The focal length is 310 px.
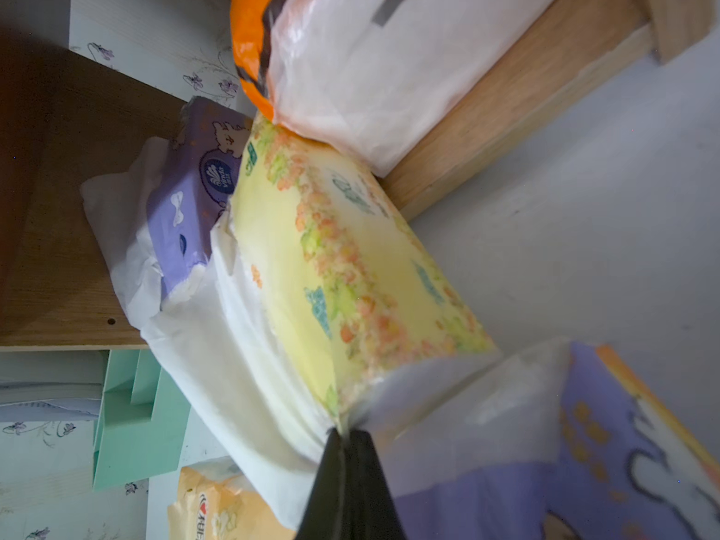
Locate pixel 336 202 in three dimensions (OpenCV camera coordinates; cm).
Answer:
(-0.8, -2.2, 10.7)

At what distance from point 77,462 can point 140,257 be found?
0.54 m

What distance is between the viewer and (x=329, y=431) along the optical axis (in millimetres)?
93

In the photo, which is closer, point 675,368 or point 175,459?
point 675,368

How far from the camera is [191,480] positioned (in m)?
0.20

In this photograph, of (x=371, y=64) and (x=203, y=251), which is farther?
(x=203, y=251)

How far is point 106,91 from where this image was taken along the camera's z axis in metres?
0.28

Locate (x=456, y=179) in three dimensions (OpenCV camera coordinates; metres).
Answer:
(0.037, -0.033, 0.124)

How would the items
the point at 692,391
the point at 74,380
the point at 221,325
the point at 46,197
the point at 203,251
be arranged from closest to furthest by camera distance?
the point at 692,391 → the point at 221,325 → the point at 203,251 → the point at 46,197 → the point at 74,380

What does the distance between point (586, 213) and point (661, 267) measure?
0.079 feet

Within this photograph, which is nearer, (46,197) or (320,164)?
(320,164)

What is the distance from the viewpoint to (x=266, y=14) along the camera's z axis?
3.23 inches

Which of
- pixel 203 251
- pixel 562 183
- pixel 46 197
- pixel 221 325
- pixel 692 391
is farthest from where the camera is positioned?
pixel 46 197

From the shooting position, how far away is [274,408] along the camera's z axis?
0.12m

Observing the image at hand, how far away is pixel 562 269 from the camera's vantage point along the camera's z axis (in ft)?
0.36

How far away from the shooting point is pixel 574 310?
0.11 meters

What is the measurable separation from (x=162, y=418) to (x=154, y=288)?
245 millimetres

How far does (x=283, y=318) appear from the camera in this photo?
0.11 m

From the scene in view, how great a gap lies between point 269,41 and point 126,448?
43.2 cm

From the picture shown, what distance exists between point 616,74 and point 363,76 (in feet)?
0.25

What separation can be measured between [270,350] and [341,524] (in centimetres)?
6.4

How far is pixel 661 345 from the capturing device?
0.298ft

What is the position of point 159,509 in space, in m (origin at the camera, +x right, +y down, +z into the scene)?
(-0.281, 0.313, 0.418)
